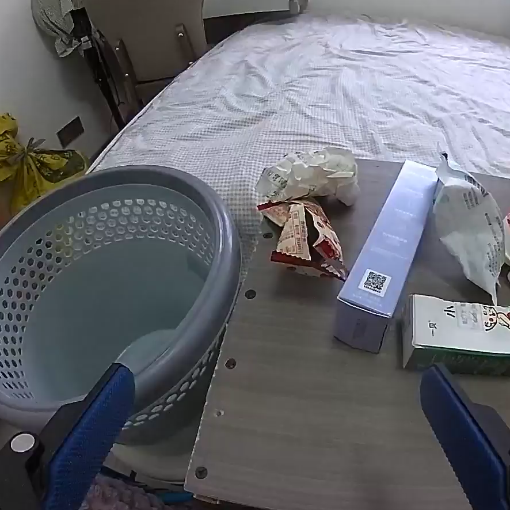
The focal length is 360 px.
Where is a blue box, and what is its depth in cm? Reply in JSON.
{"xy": [366, 301], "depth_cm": 18.4}
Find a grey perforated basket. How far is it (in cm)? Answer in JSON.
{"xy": [124, 265], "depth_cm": 39.5}
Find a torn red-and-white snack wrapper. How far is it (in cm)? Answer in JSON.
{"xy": [309, 244], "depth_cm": 21.2}
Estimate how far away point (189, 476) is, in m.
0.17
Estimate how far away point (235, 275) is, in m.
0.24
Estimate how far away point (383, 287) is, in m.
0.19
